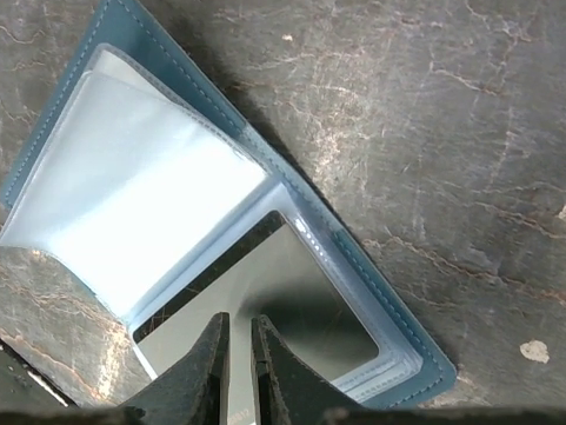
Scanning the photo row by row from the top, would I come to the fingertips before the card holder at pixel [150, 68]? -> No.
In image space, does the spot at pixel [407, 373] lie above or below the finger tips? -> In the picture, the spot at pixel [407, 373] is below the finger tips.
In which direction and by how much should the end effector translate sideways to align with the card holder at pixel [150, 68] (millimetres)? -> Best guess: 27 millimetres to the left.
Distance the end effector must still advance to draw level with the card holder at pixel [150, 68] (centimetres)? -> Approx. 5.6 centimetres.
